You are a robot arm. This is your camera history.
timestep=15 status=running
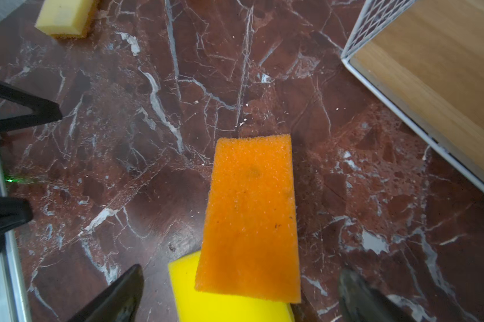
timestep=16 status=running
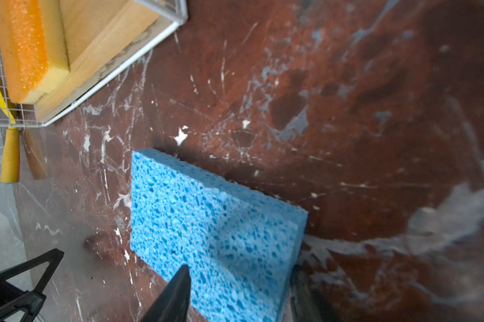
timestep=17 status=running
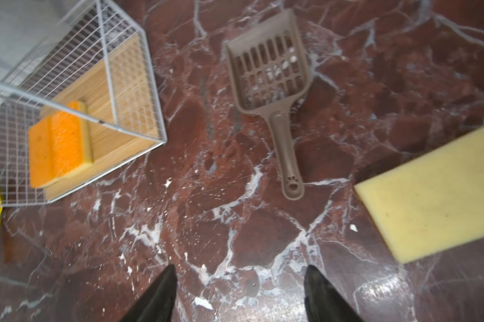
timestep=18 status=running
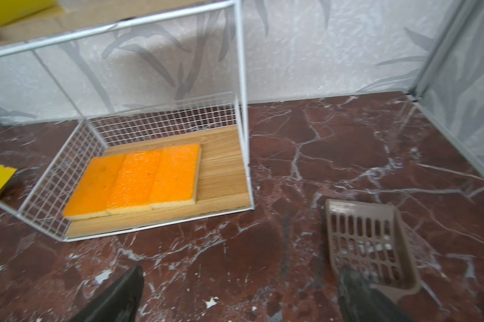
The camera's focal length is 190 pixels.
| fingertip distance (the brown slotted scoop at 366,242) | 23.6 cm |
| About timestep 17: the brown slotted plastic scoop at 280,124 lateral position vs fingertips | 4.9 cm right |
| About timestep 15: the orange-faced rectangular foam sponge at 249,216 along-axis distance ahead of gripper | 5.0 cm |
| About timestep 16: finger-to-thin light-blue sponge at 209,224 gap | 2.6 cm |
